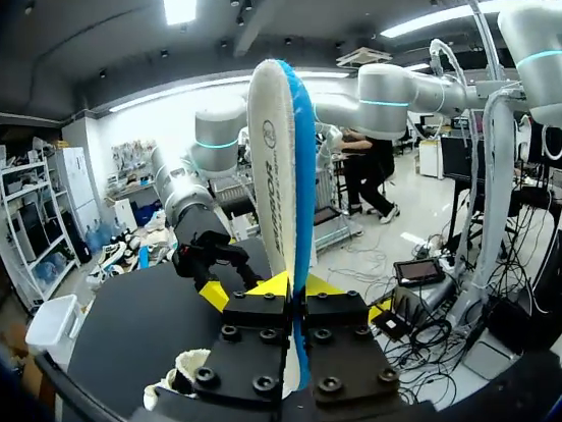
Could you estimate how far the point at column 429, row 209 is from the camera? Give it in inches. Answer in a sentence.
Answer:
The z-distance from the camera to the point at column 429, row 209 is 87.7 inches.
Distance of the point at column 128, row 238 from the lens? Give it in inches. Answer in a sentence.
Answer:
The point at column 128, row 238 has a depth from the camera of 48.7 inches.
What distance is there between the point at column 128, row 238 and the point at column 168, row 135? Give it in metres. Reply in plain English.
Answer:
Straight-line distance, the point at column 128, row 238 to the point at column 168, row 135: 3.448 metres.
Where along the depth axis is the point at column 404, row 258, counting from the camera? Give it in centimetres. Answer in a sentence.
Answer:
In camera coordinates, the point at column 404, row 258 has a depth of 157.3 centimetres.
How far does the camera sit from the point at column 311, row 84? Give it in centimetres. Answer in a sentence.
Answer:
The camera sees the point at column 311, row 84 at a depth of 465.4 centimetres.
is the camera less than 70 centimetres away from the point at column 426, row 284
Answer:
no
